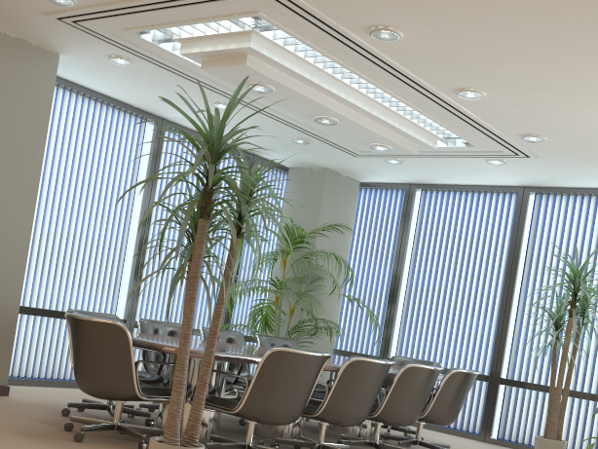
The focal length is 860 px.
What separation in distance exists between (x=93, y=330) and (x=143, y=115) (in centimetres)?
418

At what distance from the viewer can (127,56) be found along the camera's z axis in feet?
24.3

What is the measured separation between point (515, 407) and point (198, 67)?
550 centimetres

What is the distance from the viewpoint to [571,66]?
20.0ft

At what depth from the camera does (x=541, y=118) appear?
7424mm

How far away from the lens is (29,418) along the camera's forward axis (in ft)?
20.7

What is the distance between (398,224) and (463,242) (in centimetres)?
99

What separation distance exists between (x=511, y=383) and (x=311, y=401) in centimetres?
384

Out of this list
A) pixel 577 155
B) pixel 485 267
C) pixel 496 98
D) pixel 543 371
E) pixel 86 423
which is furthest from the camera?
pixel 485 267

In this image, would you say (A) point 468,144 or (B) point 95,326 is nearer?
(B) point 95,326

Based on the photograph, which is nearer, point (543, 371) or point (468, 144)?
point (468, 144)

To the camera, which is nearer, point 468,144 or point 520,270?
point 468,144

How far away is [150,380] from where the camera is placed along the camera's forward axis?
6.79 meters

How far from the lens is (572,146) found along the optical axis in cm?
819

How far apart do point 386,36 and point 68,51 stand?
3.02 meters

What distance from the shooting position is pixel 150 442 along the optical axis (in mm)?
3741

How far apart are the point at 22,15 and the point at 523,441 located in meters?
7.02

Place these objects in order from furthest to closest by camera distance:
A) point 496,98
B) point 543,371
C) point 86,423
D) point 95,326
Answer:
1. point 543,371
2. point 496,98
3. point 86,423
4. point 95,326

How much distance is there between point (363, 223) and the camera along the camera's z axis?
38.3 ft

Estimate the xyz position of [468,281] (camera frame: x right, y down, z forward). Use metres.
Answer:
(2.08, 0.71, 10.61)

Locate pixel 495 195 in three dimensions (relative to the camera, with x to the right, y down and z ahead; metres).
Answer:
(2.37, -0.34, 10.64)

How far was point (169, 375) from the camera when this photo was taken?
646cm

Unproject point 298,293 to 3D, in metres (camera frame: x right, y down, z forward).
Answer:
(-0.01, 0.80, 9.86)
